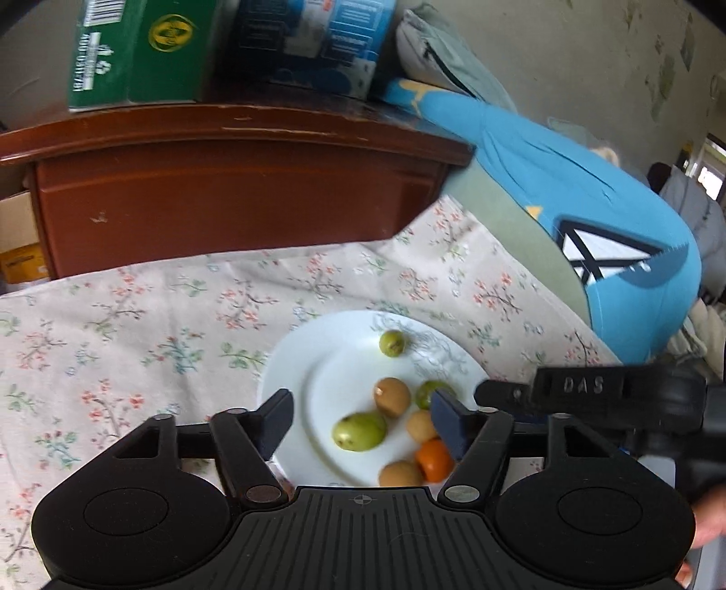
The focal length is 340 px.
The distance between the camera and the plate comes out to 26.1 centimeters.
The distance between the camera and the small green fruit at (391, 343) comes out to 29.1 centimeters.
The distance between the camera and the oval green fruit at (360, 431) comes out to 20.8 centimeters.
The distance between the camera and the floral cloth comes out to 24.7 centimeters.
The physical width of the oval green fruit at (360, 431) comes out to 3.7 centimeters.
